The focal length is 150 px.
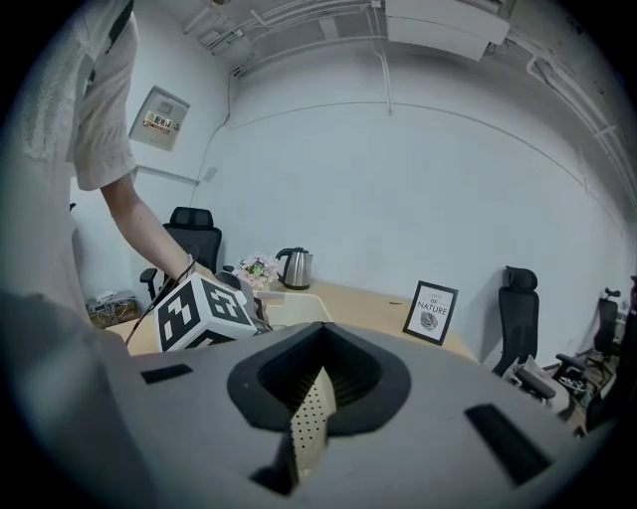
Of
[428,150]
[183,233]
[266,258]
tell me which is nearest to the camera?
[266,258]

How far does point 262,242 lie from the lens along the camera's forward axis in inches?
44.14

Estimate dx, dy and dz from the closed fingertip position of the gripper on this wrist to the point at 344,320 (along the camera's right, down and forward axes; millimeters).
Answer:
(99, 206, 429)

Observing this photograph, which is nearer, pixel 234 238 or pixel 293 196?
pixel 293 196

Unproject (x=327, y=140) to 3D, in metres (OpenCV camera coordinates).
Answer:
(0.052, -0.792, 0.923)

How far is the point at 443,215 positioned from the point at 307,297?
0.908 m

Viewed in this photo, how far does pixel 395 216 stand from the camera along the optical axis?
82.6 centimetres

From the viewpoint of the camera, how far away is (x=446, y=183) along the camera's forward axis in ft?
2.336

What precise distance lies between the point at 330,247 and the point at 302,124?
1000mm

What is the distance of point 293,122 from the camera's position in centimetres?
99.9

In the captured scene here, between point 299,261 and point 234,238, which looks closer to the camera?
point 299,261

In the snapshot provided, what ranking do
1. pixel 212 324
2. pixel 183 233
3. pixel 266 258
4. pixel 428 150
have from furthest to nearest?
1. pixel 183 233
2. pixel 428 150
3. pixel 266 258
4. pixel 212 324

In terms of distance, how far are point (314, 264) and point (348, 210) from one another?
42.0 cm

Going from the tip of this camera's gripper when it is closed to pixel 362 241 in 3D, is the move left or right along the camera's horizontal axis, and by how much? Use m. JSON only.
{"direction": "right", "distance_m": 0.264}

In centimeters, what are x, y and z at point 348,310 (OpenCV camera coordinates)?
(12.2, 25.3, 62.0)

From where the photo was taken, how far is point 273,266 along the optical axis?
0.595 meters

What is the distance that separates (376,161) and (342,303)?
869mm

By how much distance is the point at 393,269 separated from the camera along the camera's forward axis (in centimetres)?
84.6

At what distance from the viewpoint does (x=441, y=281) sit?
756 millimetres

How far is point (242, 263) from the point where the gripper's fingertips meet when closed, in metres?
0.562

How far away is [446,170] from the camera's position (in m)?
0.702

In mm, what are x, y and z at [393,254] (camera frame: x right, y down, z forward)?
(434, 16, 843)

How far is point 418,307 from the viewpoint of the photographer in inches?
18.79

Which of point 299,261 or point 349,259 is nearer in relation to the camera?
point 299,261

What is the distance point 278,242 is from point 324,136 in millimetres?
845

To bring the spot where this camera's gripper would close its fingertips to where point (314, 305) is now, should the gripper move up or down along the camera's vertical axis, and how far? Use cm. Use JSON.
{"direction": "down", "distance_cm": 8.5}

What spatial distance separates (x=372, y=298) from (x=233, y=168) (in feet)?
5.238
